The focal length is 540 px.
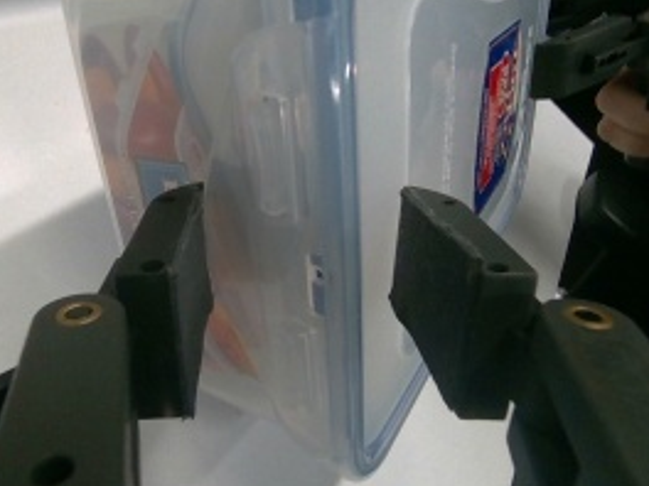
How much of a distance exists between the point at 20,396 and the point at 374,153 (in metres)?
0.083

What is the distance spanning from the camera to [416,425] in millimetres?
207

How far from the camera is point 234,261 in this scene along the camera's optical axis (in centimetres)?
12.4

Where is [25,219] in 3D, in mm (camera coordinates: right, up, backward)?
(-87, 7, -147)

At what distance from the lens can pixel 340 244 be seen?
10.3 centimetres

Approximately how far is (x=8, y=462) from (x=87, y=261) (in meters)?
0.113

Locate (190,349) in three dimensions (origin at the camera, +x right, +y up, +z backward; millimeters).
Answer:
(-22, -18, -87)

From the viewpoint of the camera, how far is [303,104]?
94 mm

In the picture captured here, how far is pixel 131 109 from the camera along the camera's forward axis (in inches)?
4.89

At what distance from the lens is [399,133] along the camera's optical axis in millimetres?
132

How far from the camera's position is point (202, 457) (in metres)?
0.147

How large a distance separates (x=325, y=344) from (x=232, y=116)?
5.2cm

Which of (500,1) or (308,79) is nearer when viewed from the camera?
(308,79)

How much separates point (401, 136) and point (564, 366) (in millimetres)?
77

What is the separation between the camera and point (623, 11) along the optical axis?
10.01 inches

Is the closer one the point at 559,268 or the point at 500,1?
the point at 500,1

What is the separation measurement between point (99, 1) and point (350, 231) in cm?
7.4

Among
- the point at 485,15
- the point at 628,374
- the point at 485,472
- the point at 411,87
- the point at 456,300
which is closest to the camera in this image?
the point at 628,374

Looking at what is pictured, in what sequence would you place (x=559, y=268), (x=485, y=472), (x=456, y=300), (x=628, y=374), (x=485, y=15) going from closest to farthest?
(x=628, y=374), (x=456, y=300), (x=485, y=15), (x=485, y=472), (x=559, y=268)

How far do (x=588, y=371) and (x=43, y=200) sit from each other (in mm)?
149

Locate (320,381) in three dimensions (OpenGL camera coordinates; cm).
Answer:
(-0.1, -3.1, -12.1)

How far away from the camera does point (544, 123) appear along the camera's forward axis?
49.3 centimetres

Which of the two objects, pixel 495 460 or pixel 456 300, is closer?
pixel 456 300
